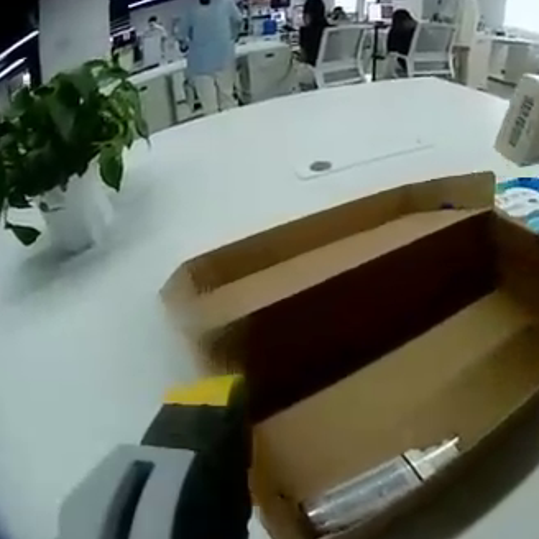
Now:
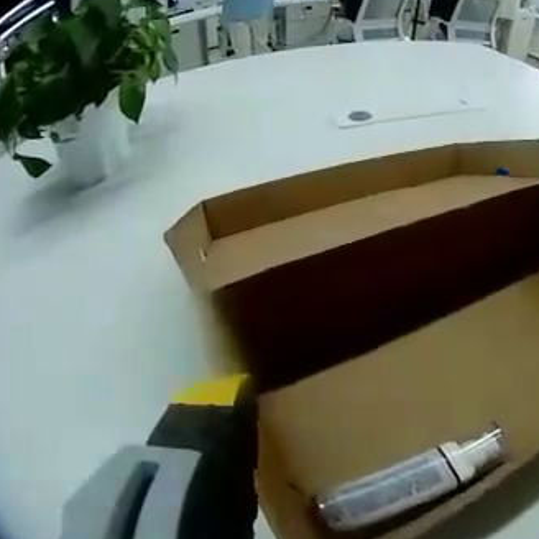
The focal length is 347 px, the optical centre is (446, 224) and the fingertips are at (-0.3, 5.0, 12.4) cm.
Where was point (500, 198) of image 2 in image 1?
[442, 231]
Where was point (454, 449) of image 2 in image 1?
[418, 456]
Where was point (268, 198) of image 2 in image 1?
[242, 253]
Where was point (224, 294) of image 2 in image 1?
[211, 341]
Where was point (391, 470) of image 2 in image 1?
[365, 477]
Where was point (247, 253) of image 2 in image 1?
[228, 304]
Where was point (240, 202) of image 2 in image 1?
[219, 259]
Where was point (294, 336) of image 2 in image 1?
[276, 370]
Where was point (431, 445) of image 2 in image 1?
[397, 453]
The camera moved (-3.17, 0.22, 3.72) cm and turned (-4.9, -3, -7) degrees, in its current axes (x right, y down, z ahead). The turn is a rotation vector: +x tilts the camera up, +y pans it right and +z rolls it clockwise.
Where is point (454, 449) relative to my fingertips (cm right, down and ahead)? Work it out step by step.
Match in image 1: (418, 456)
Lens distortion: too large to triangulate
Depth: about 17.2 cm
Right of the camera: about 0.4 cm
Down from the camera: about 13.1 cm
Offset = (right, down, depth) - fingertips = (0.4, 13.1, 17.2) - (-0.3, 5.0, 12.4) = (0.7, 8.1, 4.8) cm
Would closing now pinch that exact spot? no
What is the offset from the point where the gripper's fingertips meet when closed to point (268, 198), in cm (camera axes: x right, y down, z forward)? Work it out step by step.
Match in image 1: (242, 253)
Lens distortion: too large to triangulate
Depth: about 30.3 cm
Right of the camera: about -17.2 cm
Down from the camera: about -2.6 cm
Offset = (right, down, depth) - fingertips = (-17.2, -2.6, 30.3) - (-0.3, 5.0, 12.4) = (-16.9, -7.6, 17.9) cm
Would closing now pinch that exact spot? no
